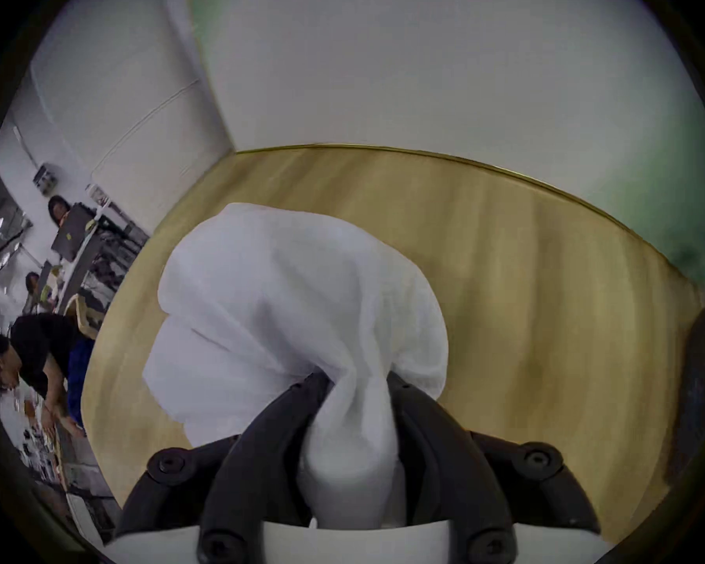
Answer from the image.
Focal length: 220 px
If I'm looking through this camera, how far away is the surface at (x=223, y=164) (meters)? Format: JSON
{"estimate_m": 0.393}
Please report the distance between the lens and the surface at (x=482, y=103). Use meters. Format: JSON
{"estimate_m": 0.170}
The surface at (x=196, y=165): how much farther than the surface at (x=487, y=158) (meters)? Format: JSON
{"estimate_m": 0.151}
